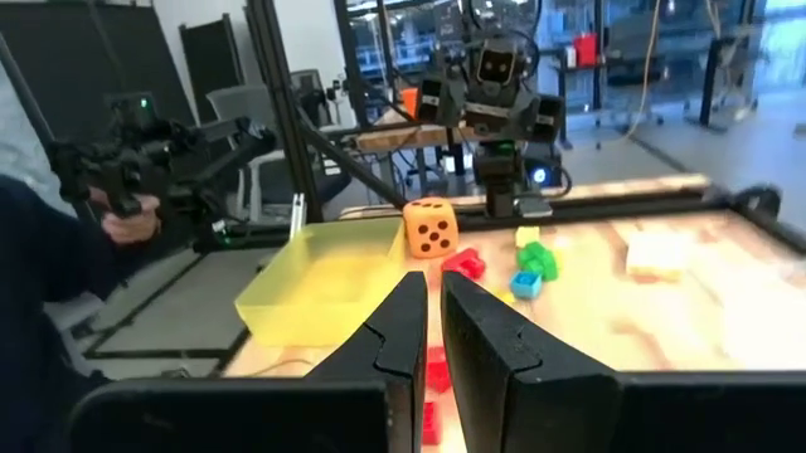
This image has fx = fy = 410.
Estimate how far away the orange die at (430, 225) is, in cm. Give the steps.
Actual size ≈ 10.2 cm
Edges: (425, 198), (436, 257)
Size in the image = √((436 − 425)² + (257 − 198)²) = 60 px
Depth = focal length × actual size / size in the image = 410 × 10.2 / 60 = 69.7 cm
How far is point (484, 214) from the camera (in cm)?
76.2
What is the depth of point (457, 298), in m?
0.087
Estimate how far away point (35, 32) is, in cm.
236.9
